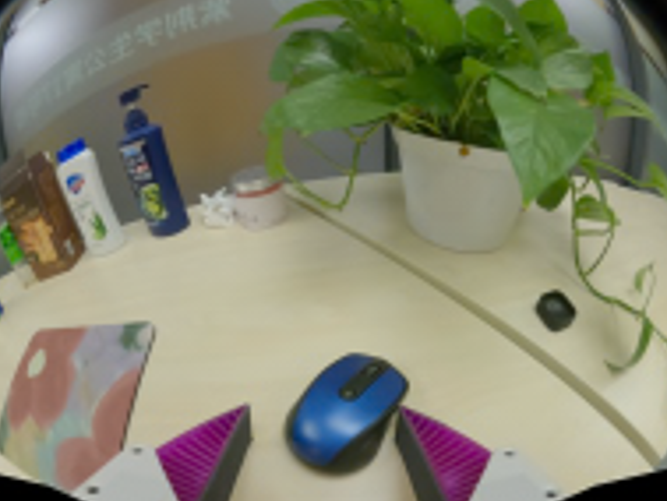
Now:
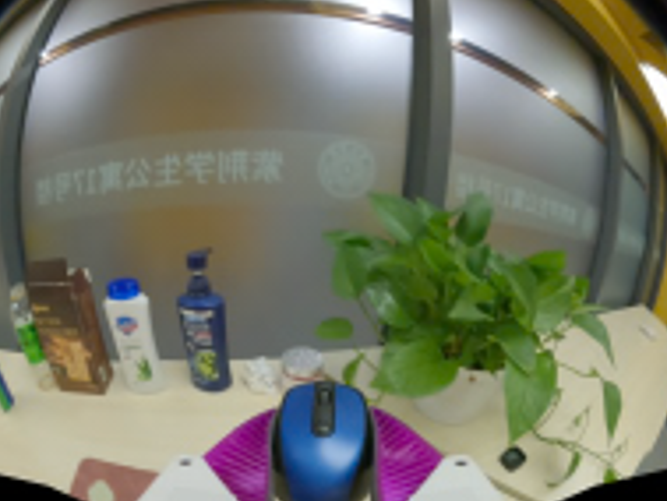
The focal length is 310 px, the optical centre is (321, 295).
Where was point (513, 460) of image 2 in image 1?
[556, 313]
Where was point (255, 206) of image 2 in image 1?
[209, 46]
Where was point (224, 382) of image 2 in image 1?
[179, 223]
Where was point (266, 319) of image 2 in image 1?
[243, 159]
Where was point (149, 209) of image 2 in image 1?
[109, 85]
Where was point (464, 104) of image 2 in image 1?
out of view
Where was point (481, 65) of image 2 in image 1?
out of view
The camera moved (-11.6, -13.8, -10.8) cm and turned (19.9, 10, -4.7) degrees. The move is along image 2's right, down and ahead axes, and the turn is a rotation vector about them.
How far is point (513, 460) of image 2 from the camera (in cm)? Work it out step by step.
In image 1: (556, 313)
Lens distortion: too large to triangulate
Depth by eye: about 34.8 cm
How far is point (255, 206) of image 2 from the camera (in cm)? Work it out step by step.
In image 1: (209, 46)
Lens distortion: too large to triangulate
Depth by eye: about 58.6 cm
